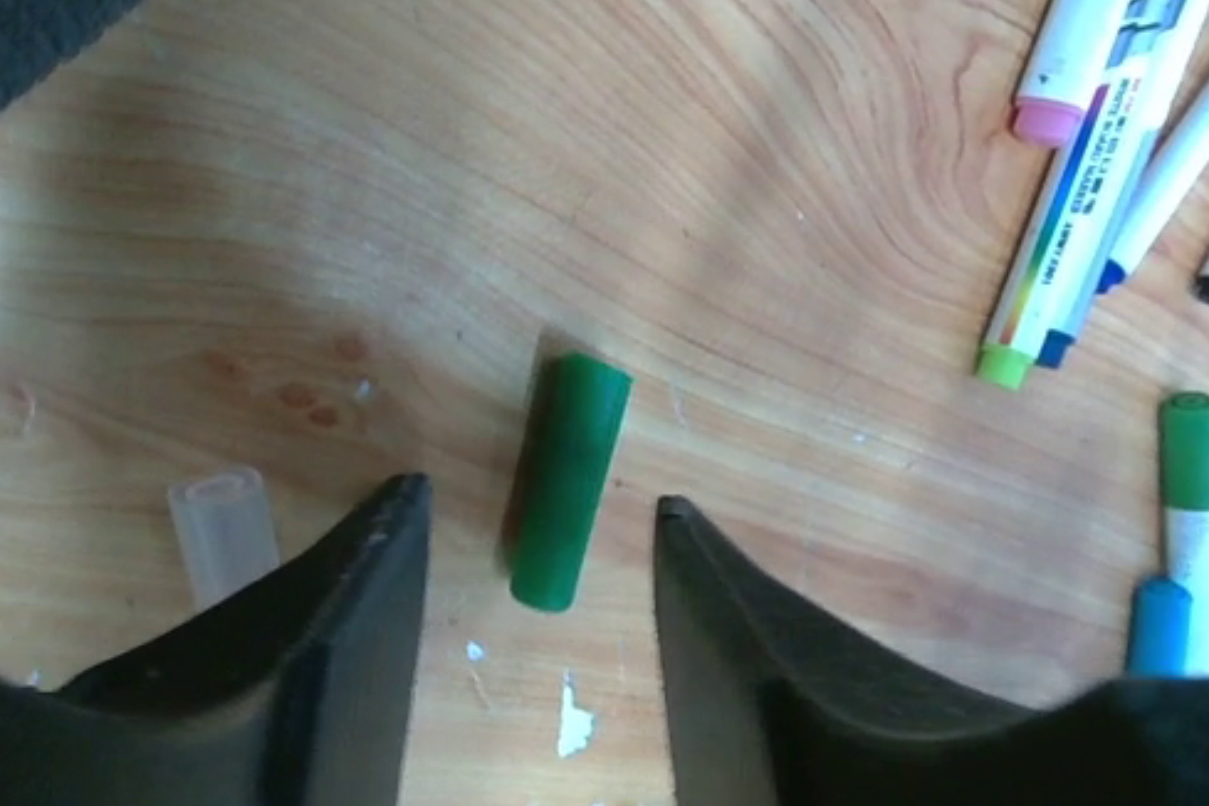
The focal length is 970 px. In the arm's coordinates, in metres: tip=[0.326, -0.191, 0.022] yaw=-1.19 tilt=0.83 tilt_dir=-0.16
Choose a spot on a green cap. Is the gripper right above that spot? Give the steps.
Green cap: pixel (584, 389)
Going straight down, the gripper lands at: (503, 492)
Error right in the image ≈ 0.009 m
Error up in the image ≈ 0.018 m
Image right, in the arm's axes = (cos(yaw), sin(yaw)) = (cos(-1.19), sin(-1.19)) = (0.372, -0.928)
Image up, in the arm's axes = (-sin(yaw), cos(yaw)) = (0.928, 0.372)
Move = error right * image right + error up * image up = 0.009 * (0.372, -0.928) + 0.018 * (0.928, 0.372) = (0.020, -0.002) m
Target = tip + move = (0.326, -0.191) + (0.020, -0.002) = (0.346, -0.193) m
Distance to move = sqrt(0.020^2 + (-0.002)^2) = 0.02010 m
Lined up (within 0.02 m)? 0.02010 >= 0.02, so no
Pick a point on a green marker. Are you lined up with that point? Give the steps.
Green marker: pixel (1187, 419)
Going straight down, the gripper lands at: (503, 492)
Error right in the image ≈ 0.186 m
Error up in the image ≈ -0.002 m
Image right, in the arm's axes = (cos(yaw), sin(yaw)) = (cos(-1.19), sin(-1.19)) = (0.372, -0.928)
Image up, in the arm's axes = (-sin(yaw), cos(yaw)) = (0.928, 0.372)
Move = error right * image right + error up * image up = 0.186 * (0.372, -0.928) + (-0.002) * (0.928, 0.372) = (0.067, -0.173) m
Target = tip + move = (0.326, -0.191) + (0.067, -0.173) = (0.393, -0.364) m
Distance to move = sqrt(0.067^2 + (-0.173)^2) = 0.186 m
Lined up (within 0.02 m)? 0.186 >= 0.02, so no
